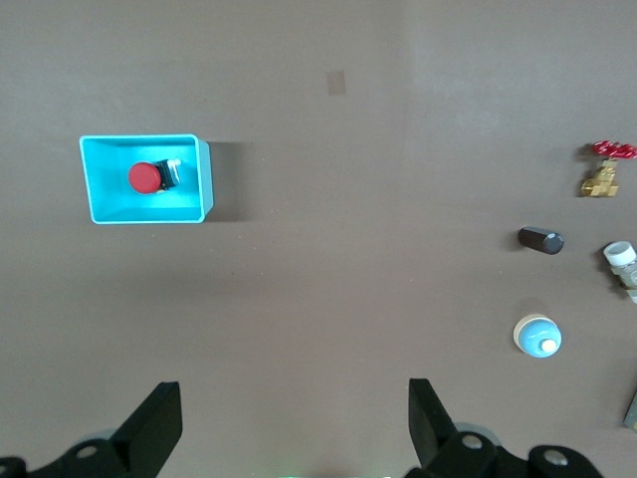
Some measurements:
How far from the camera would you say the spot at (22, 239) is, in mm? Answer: About 563 mm.
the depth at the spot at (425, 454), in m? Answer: About 0.124 m.
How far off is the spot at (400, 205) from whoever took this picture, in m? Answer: About 0.549 m.
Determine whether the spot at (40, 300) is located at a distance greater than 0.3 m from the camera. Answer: Yep.
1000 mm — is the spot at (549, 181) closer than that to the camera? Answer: Yep.
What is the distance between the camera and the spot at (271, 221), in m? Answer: About 0.556 m.
